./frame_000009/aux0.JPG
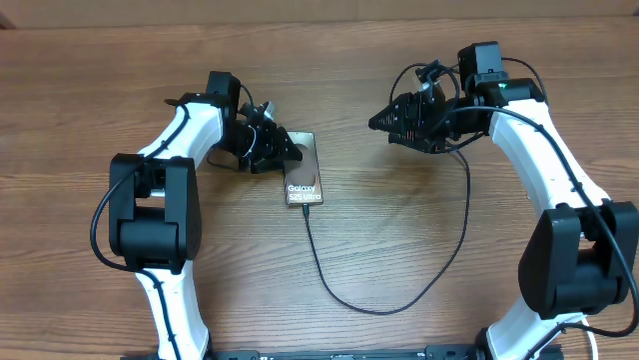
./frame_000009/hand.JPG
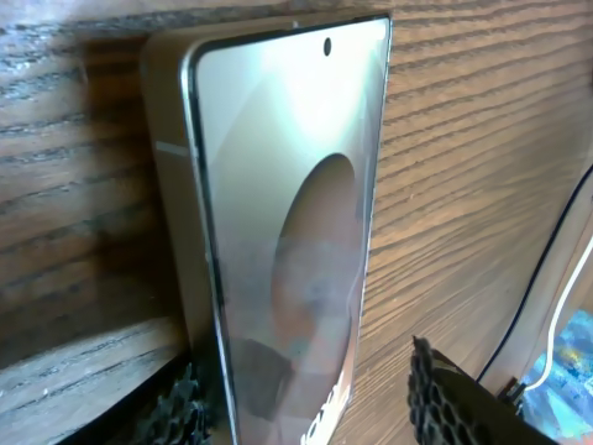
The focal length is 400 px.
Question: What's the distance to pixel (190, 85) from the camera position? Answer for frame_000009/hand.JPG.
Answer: 0.060 m

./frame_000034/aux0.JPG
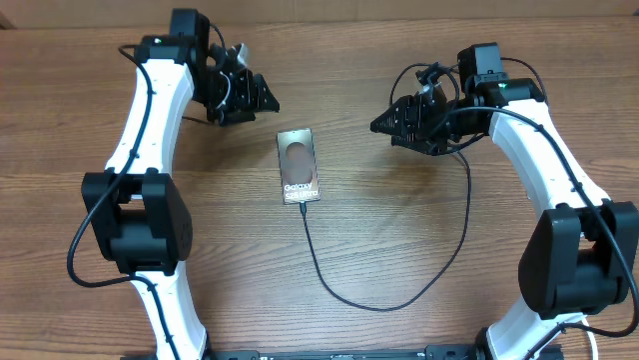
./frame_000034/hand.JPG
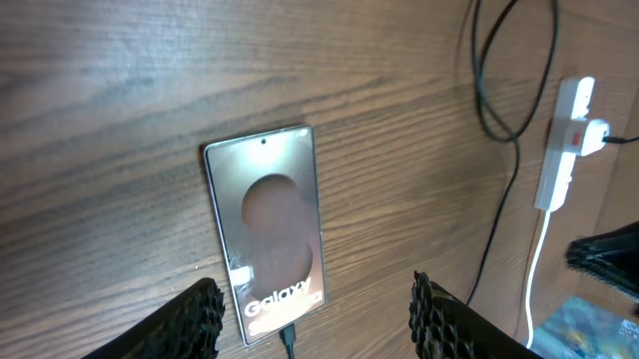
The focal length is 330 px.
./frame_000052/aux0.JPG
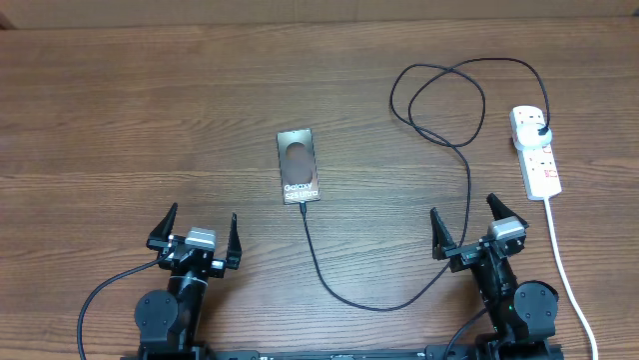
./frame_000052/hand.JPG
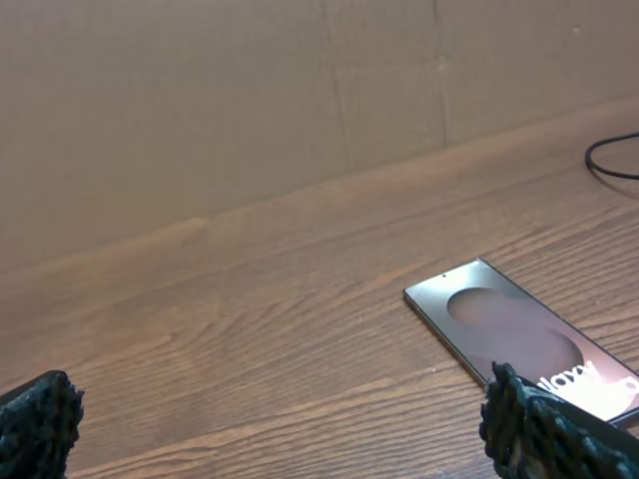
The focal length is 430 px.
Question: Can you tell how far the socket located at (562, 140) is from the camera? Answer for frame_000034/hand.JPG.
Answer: 0.478 m

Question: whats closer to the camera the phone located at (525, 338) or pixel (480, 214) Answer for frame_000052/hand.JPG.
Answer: the phone located at (525, 338)

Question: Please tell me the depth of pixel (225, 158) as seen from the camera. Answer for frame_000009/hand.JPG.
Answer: 0.068 m

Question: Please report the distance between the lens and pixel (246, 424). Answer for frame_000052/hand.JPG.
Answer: 0.293 m

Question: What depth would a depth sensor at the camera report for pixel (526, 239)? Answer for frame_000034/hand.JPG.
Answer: 0.558 m

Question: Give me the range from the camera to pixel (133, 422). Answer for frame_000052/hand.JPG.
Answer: 0.311 m

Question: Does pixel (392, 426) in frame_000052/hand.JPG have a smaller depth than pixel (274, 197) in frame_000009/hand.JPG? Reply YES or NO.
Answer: NO

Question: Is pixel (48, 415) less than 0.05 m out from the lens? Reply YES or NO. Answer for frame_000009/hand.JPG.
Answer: NO

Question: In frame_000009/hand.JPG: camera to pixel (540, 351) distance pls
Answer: 0.642 m

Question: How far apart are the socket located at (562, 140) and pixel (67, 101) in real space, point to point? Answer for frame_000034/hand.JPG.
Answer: 0.581 m

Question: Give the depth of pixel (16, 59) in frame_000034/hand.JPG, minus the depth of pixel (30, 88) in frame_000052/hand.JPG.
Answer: -0.355 m

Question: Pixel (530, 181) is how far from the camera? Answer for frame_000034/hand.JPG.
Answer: 0.499 m

